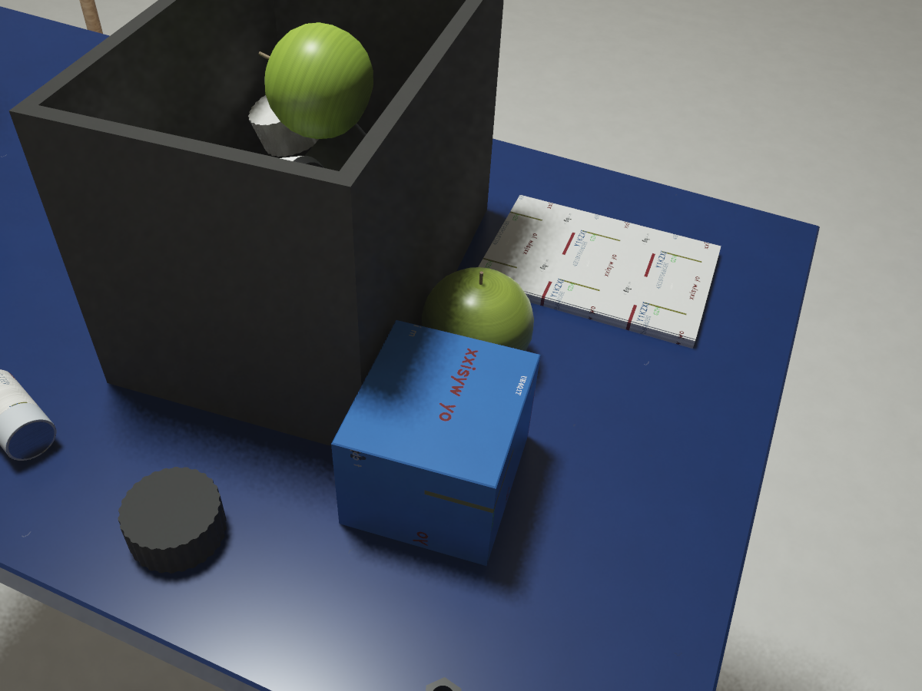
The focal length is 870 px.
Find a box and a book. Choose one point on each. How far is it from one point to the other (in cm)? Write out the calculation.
Box: pixel (435, 441), depth ≈ 50.1 cm
Book: pixel (605, 269), depth ≈ 73.1 cm
Difference in the image plane ≈ 18.1 cm
Depth difference = 73.1 − 50.1 = 23.0 cm
Straight-line distance = √(difference in the image plane² + depth difference²) = √(18.1² + 23.0²) = 29.3 cm
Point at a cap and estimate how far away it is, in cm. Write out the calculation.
Position in the image: (173, 519)
Edges: (157, 471), (189, 568)
Apparent span = √((189 − 157)² + (568 − 471)²) = 102 px
True span ≈ 6.4 cm
Depth = focal length × true span / apparent span = 870 × 6.4 / 102 = 54.6 cm
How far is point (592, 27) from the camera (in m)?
3.09
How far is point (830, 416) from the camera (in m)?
1.84
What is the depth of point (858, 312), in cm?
207.4
